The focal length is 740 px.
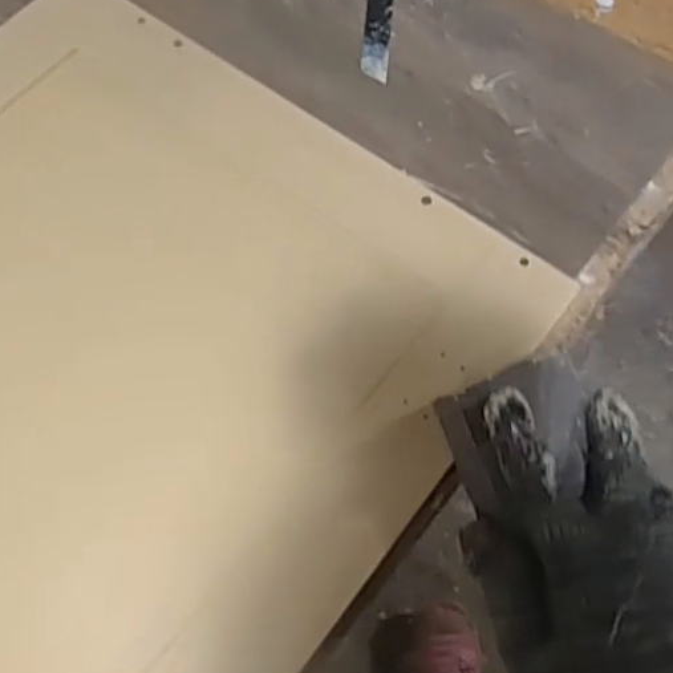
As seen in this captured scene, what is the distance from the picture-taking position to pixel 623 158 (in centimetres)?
44.5

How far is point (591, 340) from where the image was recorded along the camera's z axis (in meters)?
1.301

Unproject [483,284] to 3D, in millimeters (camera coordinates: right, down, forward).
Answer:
(78, -28, 394)

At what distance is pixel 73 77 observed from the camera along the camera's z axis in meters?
0.454

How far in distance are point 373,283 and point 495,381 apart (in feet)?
0.292

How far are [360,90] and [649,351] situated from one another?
3.292 ft

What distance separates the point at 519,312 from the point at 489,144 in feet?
0.405

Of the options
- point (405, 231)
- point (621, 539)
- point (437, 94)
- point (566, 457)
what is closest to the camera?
point (621, 539)

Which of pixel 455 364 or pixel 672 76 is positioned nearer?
pixel 455 364

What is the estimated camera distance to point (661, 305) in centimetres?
132.4

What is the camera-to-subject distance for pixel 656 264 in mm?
1313

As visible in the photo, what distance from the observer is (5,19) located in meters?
0.476

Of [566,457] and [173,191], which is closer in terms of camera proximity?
[566,457]

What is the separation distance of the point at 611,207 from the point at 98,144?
30.4 centimetres

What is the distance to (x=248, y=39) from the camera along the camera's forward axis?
0.486m

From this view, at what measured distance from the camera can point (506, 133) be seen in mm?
452

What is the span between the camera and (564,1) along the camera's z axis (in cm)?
49.7

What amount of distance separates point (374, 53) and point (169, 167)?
0.157 meters

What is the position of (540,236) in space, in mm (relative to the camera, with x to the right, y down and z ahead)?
(117, -57, 425)

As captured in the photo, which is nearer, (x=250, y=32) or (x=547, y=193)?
(x=547, y=193)

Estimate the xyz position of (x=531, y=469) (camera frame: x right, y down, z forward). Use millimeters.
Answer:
(83, 56, 319)

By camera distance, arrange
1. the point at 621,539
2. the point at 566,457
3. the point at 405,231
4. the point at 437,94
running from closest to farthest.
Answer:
the point at 621,539 < the point at 566,457 < the point at 405,231 < the point at 437,94

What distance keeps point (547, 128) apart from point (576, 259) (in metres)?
0.093
